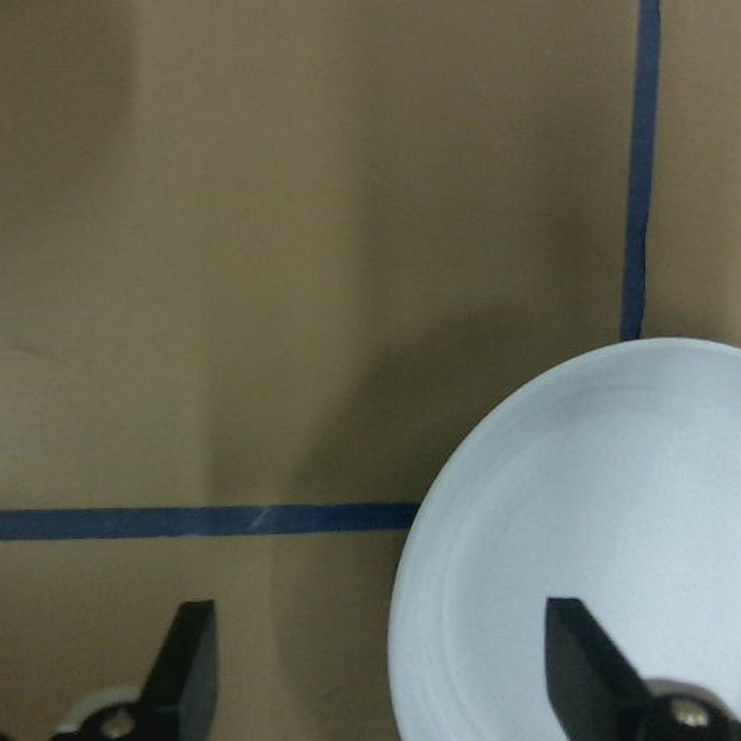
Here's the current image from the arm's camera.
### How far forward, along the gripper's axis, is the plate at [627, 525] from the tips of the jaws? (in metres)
0.111 metres

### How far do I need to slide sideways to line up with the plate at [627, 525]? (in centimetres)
10.2 centimetres right

